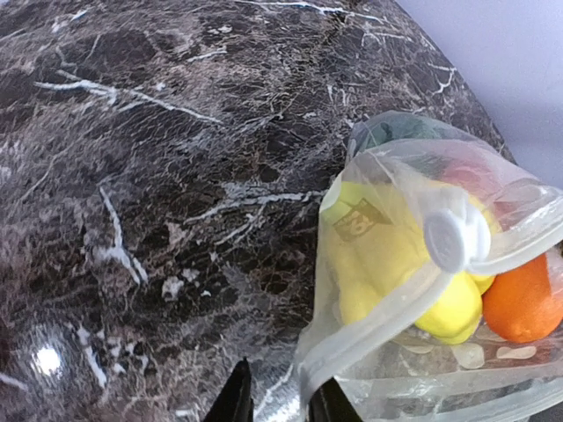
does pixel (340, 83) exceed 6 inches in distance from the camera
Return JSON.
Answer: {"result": true}
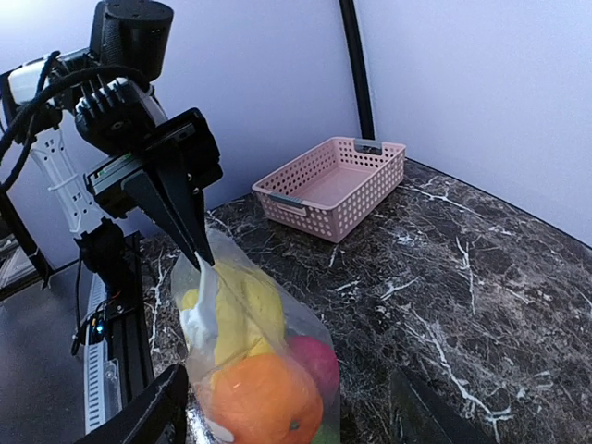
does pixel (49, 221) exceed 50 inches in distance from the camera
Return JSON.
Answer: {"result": false}
